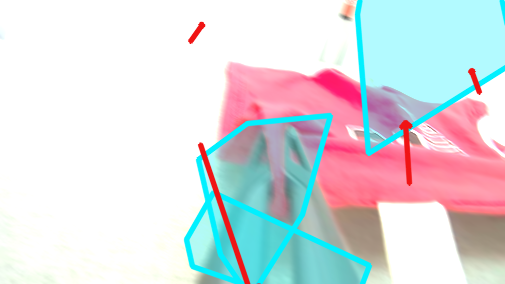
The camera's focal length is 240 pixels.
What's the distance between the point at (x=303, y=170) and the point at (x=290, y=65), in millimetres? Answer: 336 millimetres
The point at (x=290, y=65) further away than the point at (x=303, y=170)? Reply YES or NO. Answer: YES
